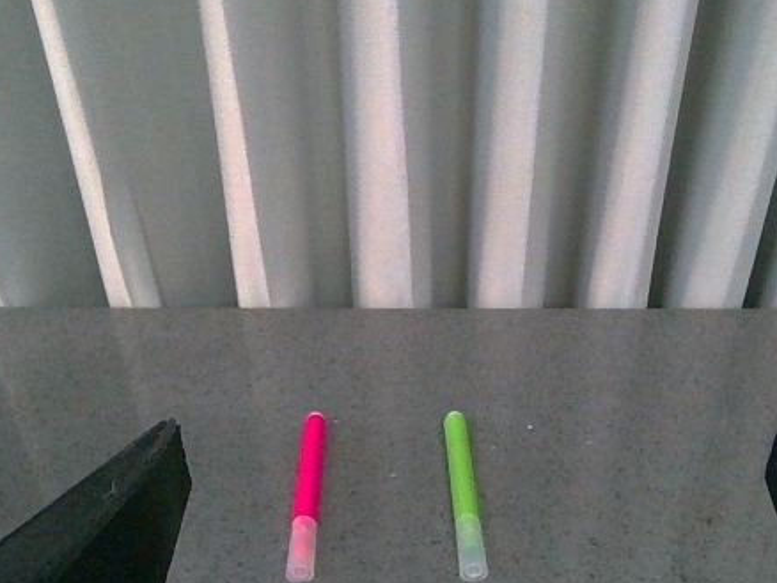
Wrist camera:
Guess how far the lime green marker at (465, 500) is from the lens. Use cm. Leave out the unit.
43.9
How far do I shift left or right to line up with the lime green marker at (465, 500) in cm?
right 2.6
Vertically, in the gripper's view, how far is the lime green marker at (465, 500) from the jaws' center line in cm?
down 26.5
